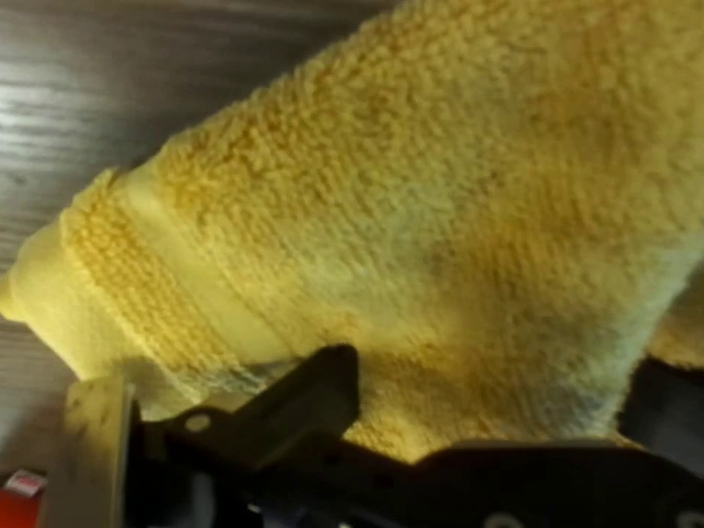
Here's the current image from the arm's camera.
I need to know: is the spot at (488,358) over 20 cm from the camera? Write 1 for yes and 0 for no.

0

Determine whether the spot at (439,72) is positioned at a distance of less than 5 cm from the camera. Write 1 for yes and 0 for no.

0

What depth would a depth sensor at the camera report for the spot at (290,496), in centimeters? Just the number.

8.1

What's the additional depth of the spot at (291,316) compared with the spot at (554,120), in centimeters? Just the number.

3.1

